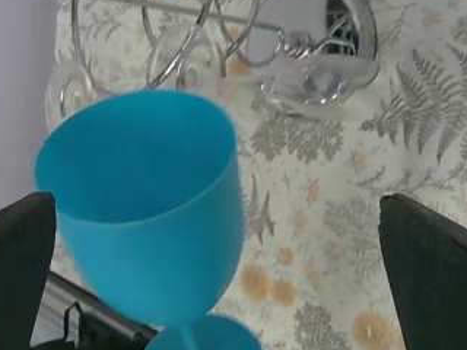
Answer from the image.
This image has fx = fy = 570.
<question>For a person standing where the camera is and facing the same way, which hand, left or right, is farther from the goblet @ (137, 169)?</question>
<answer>right</answer>
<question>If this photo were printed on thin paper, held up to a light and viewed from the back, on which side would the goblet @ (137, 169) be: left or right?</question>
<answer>right</answer>
